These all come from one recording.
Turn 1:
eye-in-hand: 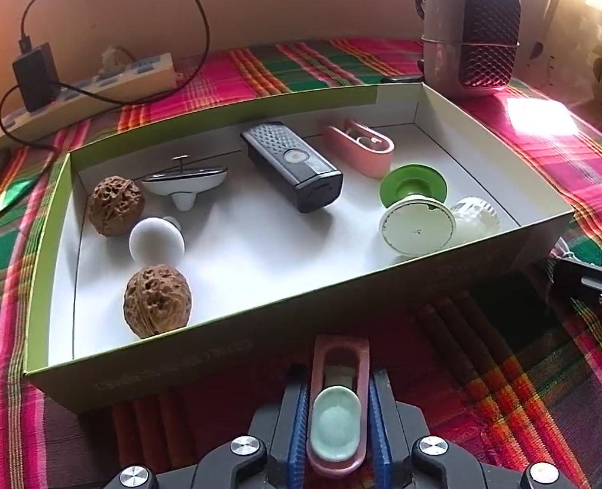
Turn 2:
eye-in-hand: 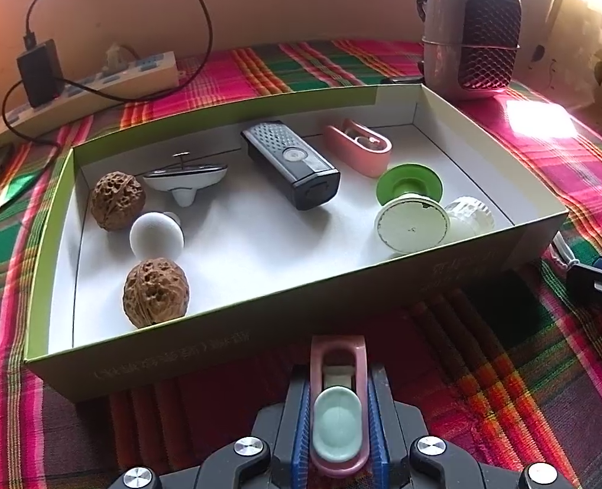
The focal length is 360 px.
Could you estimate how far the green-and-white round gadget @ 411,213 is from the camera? Approximately 14.9 cm
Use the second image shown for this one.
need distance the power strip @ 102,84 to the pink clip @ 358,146 Approximately 28.6 cm
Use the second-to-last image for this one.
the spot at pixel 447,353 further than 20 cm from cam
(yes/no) No
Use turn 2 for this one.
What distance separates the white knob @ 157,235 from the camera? Approximately 15.1 cm
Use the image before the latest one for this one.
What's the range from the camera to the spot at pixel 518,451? Approximately 9.9 cm
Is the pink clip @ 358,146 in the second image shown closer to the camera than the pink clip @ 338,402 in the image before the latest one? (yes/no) No
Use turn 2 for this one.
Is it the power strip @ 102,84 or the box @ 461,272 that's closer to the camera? The box
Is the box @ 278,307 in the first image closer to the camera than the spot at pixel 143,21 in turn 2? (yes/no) Yes
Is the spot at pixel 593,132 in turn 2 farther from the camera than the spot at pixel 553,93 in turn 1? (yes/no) No
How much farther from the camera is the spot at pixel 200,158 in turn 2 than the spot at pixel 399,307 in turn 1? 8.8 cm
